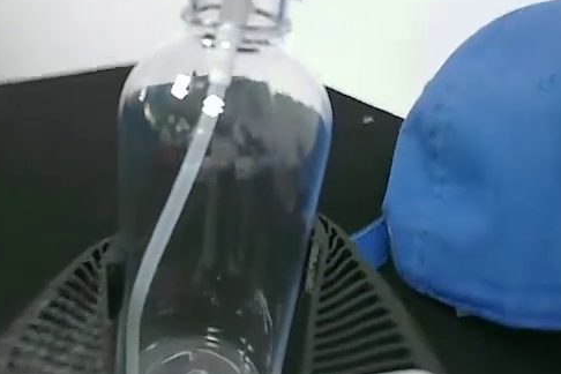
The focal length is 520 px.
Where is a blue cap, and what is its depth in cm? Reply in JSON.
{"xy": [510, 173], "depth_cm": 18.9}
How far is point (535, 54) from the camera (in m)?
0.198
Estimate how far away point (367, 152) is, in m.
0.345
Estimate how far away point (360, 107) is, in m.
0.406
